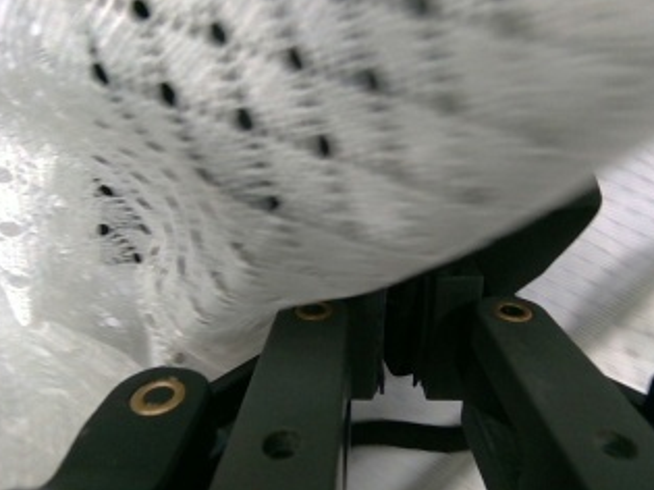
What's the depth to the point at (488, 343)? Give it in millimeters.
60 mm
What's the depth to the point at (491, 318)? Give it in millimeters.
63 mm
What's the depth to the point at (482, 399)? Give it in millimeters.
67 mm
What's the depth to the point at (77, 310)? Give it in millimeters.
106 mm
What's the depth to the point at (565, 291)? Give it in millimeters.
125 mm
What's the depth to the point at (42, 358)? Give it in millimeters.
118 mm
